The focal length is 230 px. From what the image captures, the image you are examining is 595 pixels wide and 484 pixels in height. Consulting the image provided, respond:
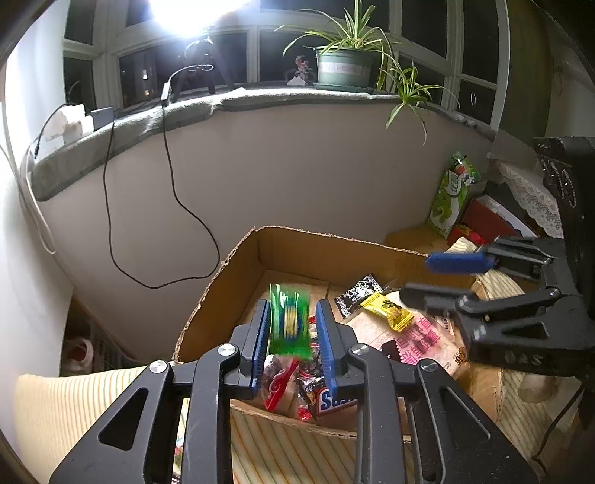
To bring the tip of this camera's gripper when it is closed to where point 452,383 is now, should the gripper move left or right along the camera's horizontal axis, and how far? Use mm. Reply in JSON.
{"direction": "right", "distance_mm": 52}

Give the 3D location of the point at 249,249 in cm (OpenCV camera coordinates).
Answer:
(-4.5, 0.2, 22.8)

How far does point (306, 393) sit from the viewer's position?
0.127 m

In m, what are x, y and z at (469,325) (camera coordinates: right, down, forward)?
(0.086, 0.039, 0.083)

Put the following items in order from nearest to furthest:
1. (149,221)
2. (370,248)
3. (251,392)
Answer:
(251,392) < (370,248) < (149,221)

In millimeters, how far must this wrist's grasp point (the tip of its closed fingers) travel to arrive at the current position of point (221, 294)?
88

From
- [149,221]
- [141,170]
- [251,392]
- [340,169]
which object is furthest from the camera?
[340,169]

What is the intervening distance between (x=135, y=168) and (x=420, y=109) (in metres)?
0.654

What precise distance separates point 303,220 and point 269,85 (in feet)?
2.243

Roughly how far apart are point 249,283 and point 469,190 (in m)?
0.726

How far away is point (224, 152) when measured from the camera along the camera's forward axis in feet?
1.198

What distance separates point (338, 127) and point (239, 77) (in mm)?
793

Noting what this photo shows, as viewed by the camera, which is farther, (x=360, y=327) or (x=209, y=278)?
(x=209, y=278)

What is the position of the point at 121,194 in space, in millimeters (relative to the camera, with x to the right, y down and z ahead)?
(-310, -95, 318)

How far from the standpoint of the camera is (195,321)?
0.157m

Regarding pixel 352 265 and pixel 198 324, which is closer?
pixel 198 324

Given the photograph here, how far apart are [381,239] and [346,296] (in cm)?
53.9

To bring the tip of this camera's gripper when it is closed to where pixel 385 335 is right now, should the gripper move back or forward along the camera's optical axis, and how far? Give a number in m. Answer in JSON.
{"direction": "forward", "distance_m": 0.034}

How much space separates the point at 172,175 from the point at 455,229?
2.734ft

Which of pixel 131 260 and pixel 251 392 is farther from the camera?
pixel 131 260

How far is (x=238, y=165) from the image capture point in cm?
39.1

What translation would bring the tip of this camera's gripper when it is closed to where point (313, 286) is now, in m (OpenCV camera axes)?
(0.022, 0.009, 0.118)

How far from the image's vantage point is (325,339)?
8.6 cm

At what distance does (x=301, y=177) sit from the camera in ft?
1.509

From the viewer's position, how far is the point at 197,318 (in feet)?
0.522

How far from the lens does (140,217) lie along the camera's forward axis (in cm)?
36.0

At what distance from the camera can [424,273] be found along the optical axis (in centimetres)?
21.1
